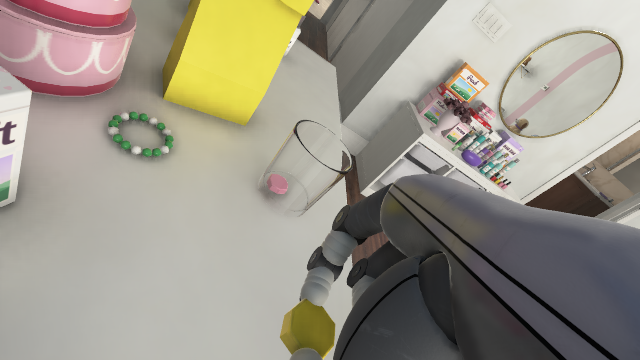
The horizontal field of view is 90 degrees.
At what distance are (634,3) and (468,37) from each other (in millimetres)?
887

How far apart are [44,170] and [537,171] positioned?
297.8 centimetres

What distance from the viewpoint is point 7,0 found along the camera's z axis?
0.793ft

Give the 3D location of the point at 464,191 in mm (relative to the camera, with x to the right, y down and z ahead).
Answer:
(41, 3, 90)

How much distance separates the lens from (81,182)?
26.0 cm

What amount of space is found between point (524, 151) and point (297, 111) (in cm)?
240.5

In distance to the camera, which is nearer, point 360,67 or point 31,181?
point 31,181

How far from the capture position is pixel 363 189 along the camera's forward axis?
6.841ft

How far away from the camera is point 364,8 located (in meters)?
3.358

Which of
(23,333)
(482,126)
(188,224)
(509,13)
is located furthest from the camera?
(482,126)

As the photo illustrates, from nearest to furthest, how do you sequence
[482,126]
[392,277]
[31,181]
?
[392,277] → [31,181] → [482,126]

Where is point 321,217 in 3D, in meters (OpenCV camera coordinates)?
(0.002, 0.050, 0.422)

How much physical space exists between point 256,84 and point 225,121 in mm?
67

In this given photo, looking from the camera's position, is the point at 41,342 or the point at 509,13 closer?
the point at 41,342

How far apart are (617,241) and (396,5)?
302.5 cm

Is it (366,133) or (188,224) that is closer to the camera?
(188,224)

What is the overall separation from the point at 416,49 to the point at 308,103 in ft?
5.164

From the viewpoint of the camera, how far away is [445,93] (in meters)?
1.974

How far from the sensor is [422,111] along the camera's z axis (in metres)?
2.038

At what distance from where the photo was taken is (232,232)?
1.045 ft

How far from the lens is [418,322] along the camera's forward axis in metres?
0.069

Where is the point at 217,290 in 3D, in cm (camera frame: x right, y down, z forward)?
(-8.6, 9.3, 26.9)

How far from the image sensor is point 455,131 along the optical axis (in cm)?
201.9
